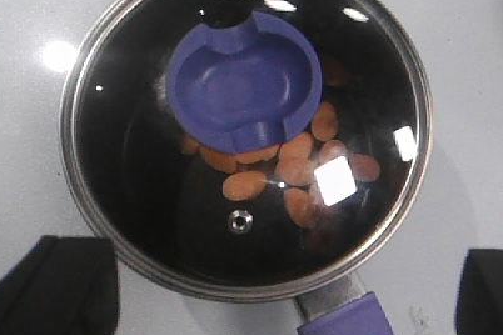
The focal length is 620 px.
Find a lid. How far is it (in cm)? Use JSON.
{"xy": [247, 115], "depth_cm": 23.6}
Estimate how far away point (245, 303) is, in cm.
26.4
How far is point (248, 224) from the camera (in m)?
0.296
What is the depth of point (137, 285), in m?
0.352
